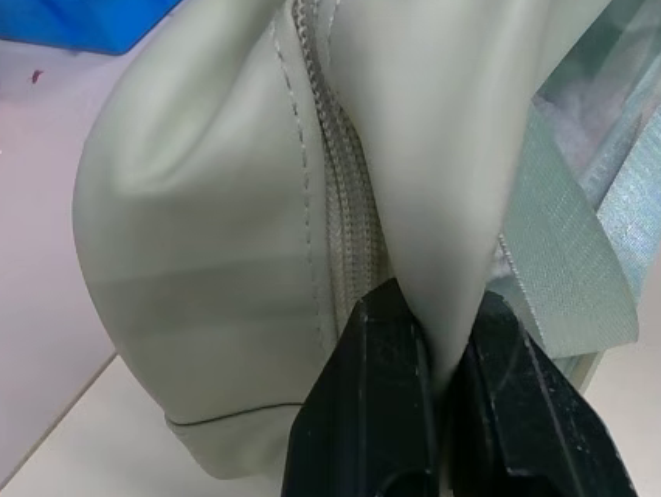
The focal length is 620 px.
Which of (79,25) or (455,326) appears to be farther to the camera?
(79,25)

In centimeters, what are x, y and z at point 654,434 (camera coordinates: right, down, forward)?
(10.4, 6.0, 18.8)

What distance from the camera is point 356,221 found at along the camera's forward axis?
9.4 centimetres

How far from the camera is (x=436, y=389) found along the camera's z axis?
75 mm

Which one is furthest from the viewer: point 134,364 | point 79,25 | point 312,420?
point 79,25

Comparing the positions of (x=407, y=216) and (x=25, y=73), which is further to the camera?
(x=25, y=73)

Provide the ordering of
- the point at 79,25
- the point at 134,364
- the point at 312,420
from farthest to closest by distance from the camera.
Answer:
the point at 79,25 > the point at 134,364 > the point at 312,420

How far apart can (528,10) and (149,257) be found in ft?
0.22

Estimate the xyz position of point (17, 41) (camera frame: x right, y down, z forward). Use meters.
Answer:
(-0.232, -0.154, 0.474)

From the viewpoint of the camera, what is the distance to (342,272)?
10.0cm

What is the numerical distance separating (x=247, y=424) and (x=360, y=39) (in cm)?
8.4

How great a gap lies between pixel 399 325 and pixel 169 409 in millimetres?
68

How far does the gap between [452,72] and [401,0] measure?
1.4 centimetres

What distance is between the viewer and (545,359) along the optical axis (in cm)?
6.8

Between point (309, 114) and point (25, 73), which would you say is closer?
point (309, 114)

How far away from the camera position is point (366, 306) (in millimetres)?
87

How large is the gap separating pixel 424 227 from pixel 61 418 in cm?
22.3

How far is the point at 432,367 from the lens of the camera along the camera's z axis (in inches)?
3.00

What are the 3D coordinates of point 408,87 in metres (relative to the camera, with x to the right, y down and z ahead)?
(0.010, -0.021, 0.079)

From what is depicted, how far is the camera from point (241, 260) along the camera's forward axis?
0.10 meters

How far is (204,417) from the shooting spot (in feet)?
0.42

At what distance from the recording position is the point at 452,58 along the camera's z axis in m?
0.08
